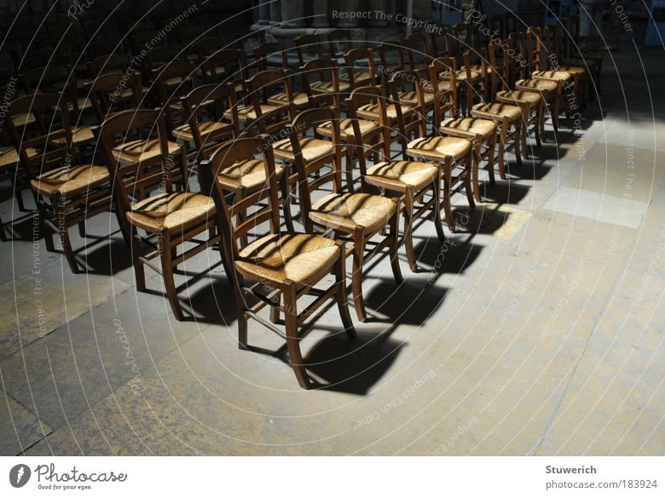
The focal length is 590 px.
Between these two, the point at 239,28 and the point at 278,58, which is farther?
the point at 239,28

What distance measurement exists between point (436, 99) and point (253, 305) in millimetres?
2157

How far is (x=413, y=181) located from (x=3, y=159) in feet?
9.30

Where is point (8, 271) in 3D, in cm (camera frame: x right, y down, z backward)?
(-199, 14, -364)

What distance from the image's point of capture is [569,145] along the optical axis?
573 centimetres

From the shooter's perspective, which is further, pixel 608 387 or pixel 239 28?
pixel 239 28

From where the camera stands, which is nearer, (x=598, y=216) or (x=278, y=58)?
(x=598, y=216)

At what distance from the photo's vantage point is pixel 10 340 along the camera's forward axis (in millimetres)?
3014

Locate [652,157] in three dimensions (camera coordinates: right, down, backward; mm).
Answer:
(2914, -830, -5386)

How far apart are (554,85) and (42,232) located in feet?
15.5

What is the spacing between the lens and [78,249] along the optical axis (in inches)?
154

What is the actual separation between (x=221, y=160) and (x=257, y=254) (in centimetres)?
48

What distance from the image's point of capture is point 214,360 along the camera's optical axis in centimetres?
284

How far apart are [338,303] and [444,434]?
0.83 metres

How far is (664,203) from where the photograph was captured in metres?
4.45

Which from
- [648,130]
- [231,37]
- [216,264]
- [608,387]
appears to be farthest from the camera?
[231,37]

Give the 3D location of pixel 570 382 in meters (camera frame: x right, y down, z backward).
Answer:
(1.07, 0.60, -2.65)

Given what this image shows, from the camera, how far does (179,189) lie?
191 inches

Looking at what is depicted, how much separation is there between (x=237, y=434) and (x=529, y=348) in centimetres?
145

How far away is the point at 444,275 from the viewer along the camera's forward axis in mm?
3526

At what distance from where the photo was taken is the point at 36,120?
464cm

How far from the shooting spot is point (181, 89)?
6069mm

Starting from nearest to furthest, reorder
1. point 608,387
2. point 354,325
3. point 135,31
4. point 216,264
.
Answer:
point 608,387 < point 354,325 < point 216,264 < point 135,31
